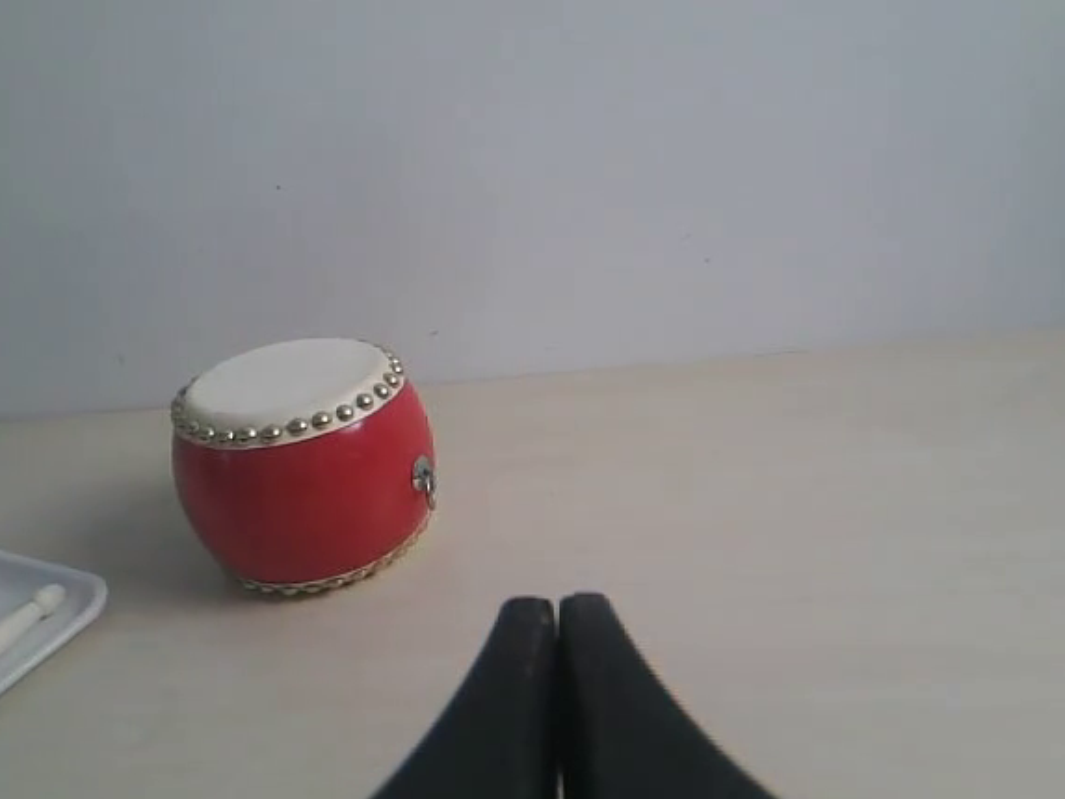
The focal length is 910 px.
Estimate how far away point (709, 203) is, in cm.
66.1
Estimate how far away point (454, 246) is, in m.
0.685
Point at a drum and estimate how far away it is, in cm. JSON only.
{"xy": [305, 467], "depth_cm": 45.2}
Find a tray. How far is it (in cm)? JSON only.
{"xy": [86, 602], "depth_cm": 50.2}
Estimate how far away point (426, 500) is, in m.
0.514
